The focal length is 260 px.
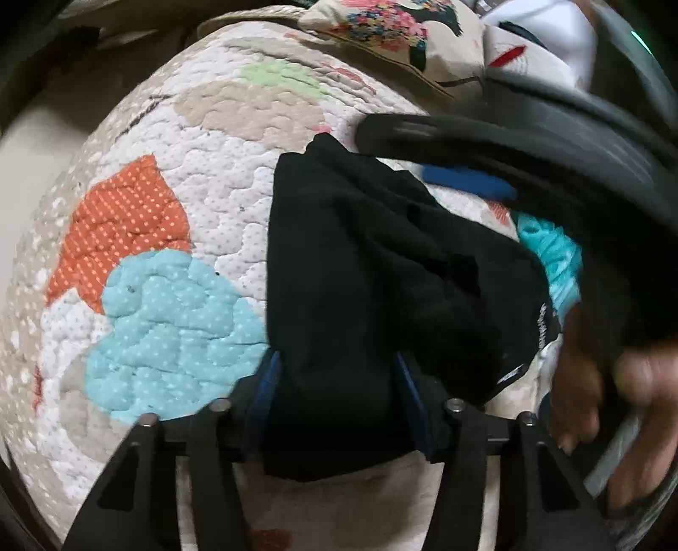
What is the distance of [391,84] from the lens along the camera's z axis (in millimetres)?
334

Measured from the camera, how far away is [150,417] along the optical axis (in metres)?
0.062

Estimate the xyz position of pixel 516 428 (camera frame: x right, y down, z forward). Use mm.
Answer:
(59, 47, 61)

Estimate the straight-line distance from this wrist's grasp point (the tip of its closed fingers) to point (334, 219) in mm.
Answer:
74

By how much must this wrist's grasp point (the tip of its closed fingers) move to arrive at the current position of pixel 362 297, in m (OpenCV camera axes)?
(0.013, -0.028, 0.003)

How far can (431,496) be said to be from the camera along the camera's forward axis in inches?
5.23

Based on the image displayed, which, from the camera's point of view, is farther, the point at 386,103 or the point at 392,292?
the point at 386,103

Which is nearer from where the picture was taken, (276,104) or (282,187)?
(282,187)

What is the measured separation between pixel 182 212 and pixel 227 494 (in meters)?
0.130

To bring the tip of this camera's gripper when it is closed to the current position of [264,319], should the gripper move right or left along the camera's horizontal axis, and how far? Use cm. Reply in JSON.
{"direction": "left", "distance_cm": 3.6}

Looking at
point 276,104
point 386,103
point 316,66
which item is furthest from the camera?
point 386,103

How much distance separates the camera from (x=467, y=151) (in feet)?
0.229

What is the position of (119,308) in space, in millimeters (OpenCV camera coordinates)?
(-99, 11, 88)

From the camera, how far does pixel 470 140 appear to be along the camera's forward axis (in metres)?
0.066

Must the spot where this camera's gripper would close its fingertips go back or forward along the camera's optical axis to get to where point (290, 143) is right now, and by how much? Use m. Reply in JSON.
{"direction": "forward", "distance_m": 0.043}

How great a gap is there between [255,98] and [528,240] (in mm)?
469

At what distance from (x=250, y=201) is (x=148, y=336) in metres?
0.094

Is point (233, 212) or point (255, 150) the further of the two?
point (255, 150)

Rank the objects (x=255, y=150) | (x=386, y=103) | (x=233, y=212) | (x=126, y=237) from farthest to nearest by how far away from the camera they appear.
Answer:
1. (x=386, y=103)
2. (x=255, y=150)
3. (x=233, y=212)
4. (x=126, y=237)

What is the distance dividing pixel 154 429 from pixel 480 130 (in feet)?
0.458

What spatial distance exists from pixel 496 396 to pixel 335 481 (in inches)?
7.92

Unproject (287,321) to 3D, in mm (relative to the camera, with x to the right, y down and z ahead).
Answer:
(-24, 17, 122)

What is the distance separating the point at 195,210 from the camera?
0.401 feet

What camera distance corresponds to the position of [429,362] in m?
0.134

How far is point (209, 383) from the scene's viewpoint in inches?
3.96

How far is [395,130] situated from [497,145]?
0.041 meters

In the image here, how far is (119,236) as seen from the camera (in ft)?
0.317
